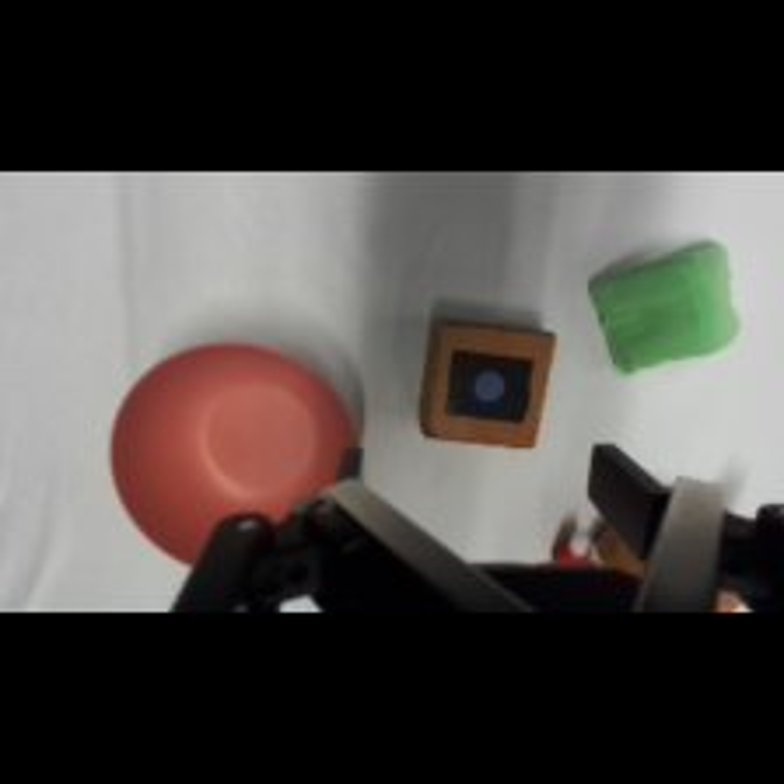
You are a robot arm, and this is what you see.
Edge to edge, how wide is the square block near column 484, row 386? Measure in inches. About 3.5 inches.
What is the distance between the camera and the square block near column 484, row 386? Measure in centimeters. About 31.1 centimeters.
